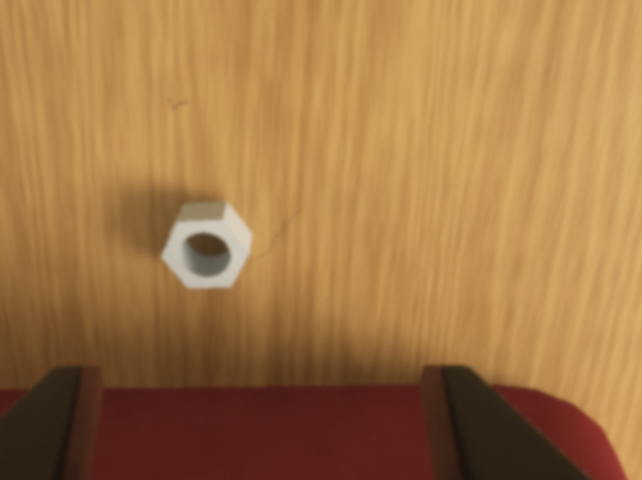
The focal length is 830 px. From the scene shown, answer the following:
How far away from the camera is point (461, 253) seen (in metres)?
0.18

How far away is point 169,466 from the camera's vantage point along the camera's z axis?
0.580 ft

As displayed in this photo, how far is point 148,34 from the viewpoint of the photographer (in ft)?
0.51

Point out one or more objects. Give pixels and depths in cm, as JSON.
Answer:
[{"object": "nut", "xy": [200, 264], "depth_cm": 17.8}]

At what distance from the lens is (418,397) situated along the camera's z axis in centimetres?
19.4

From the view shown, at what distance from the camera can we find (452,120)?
0.17 m

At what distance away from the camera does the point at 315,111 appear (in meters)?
0.16
